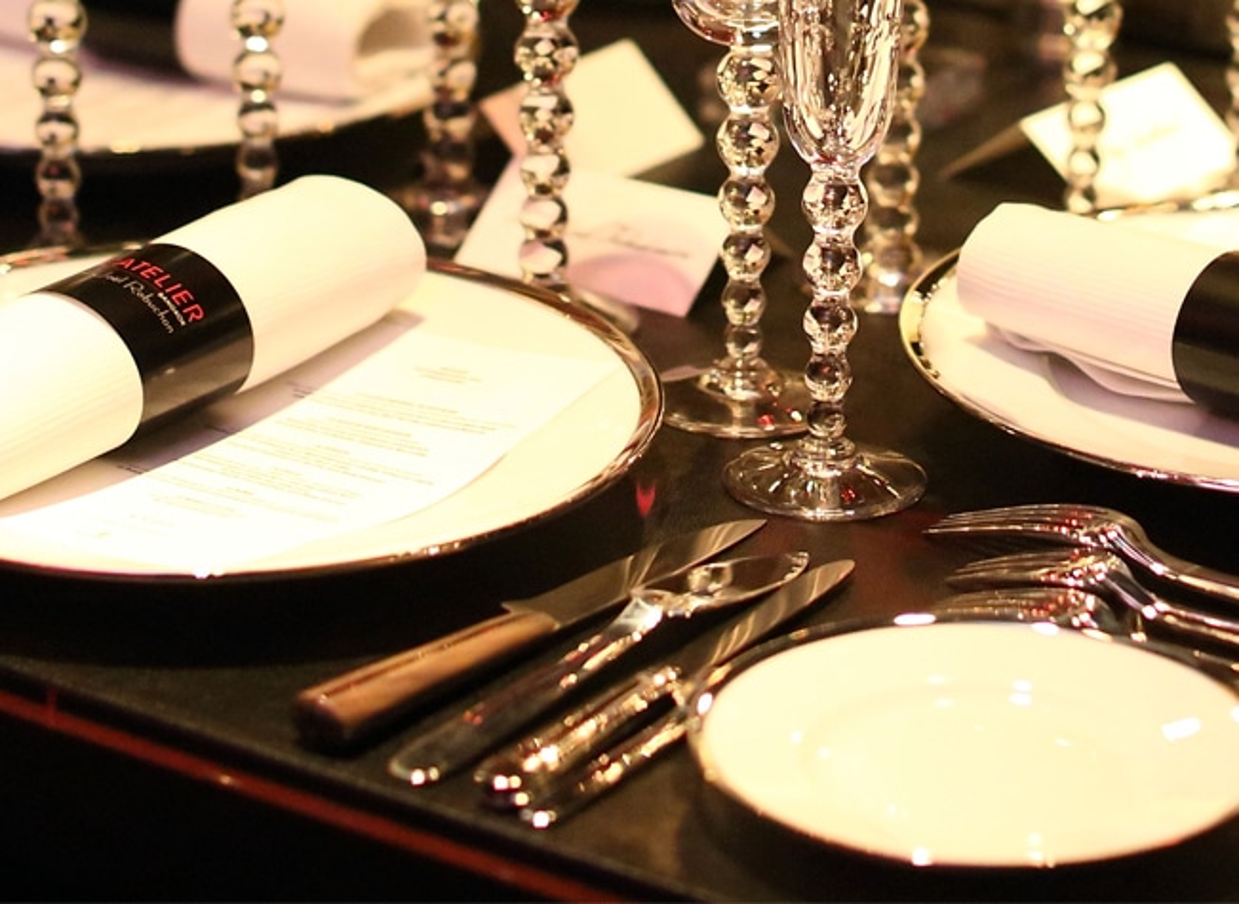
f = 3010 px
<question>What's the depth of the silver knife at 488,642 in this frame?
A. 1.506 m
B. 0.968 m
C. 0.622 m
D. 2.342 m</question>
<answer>B</answer>
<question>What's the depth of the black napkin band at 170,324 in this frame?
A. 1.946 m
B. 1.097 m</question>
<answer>B</answer>
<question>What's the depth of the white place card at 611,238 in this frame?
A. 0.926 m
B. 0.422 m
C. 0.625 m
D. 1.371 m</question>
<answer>D</answer>
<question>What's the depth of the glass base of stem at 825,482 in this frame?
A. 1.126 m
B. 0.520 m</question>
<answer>A</answer>
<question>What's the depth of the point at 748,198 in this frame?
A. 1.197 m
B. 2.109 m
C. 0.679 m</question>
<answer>A</answer>
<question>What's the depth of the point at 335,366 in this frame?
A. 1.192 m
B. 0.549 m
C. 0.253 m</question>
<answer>A</answer>
